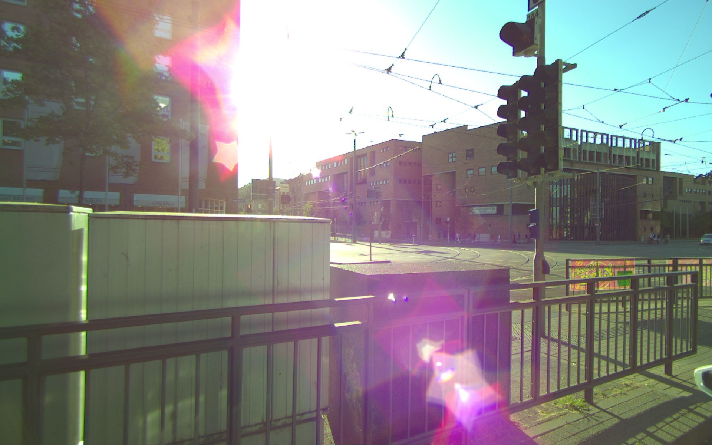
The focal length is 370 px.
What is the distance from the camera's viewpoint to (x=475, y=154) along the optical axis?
221ft

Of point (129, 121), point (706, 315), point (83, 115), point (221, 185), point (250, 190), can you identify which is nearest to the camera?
point (706, 315)

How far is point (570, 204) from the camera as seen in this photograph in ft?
213

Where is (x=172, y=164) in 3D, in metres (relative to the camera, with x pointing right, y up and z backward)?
(-13.03, 4.12, -25.60)

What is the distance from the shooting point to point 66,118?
1099 cm

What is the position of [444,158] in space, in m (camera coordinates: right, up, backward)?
(17.08, 12.82, -72.86)

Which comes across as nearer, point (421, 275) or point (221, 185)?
point (421, 275)

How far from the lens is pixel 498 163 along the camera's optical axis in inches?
205

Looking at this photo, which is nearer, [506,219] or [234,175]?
[234,175]

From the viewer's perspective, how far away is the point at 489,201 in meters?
66.5

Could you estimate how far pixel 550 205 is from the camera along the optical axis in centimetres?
6515

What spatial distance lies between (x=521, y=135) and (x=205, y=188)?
82.8 feet

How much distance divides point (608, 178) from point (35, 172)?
3094 inches

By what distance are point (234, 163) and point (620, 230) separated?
7177cm

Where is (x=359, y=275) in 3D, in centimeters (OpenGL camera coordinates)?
(2, -158, -1200)

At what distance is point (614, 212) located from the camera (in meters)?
67.3

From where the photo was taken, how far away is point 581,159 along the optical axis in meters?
69.6

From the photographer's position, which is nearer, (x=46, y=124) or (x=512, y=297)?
(x=512, y=297)

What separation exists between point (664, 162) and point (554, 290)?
2524 cm

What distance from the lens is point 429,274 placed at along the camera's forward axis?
40.2 ft

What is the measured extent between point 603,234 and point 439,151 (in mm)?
33114

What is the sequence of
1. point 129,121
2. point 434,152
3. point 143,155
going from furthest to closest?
point 434,152
point 143,155
point 129,121

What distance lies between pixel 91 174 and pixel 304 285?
2091cm
